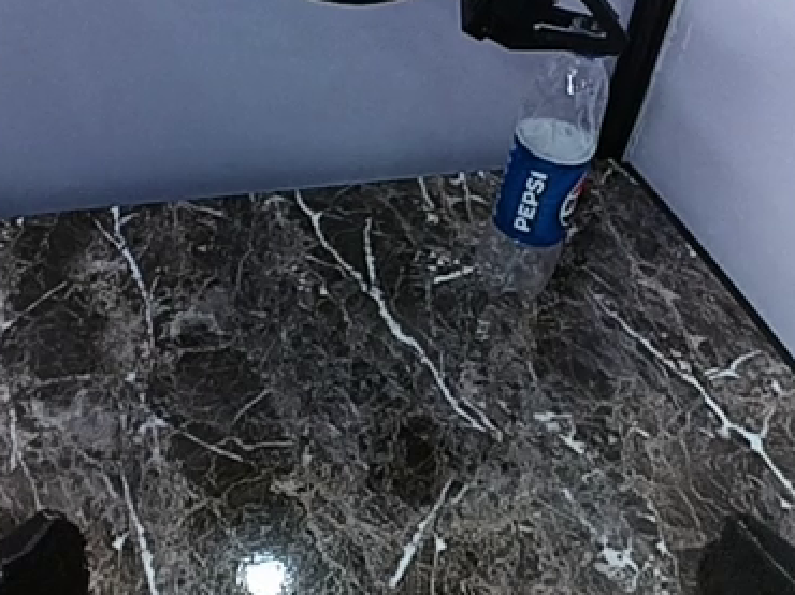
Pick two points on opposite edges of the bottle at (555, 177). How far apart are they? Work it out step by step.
Actual size ~ 5.6 cm
Endpoints: (508, 165), (583, 184)
Size in the image = sqrt((583 - 508)**2 + (184 - 165)**2) = 77 px
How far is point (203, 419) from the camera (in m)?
0.451
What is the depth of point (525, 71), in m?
0.730
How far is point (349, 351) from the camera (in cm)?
51.7
